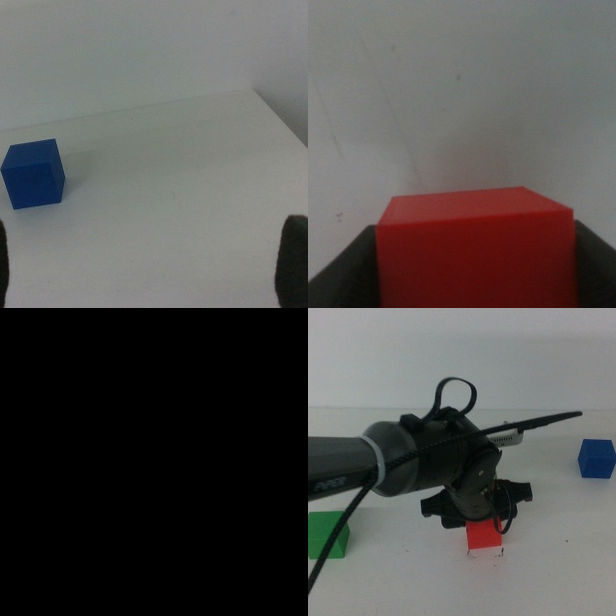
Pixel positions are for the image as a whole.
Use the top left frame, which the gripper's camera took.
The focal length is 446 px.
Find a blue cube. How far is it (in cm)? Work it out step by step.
Pixel: (32, 174)
Edge pixels: (27, 143), (37, 206)
Size in the image = √((37 - 27)² + (206 - 143)²) = 64 px
True size ≈ 6.7 cm
Distance from the camera = focal length × true size / size in the image = 446 × 6.7 / 64 = 46.7 cm
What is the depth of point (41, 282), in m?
0.37
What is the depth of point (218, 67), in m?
0.65
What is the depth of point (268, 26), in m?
0.63
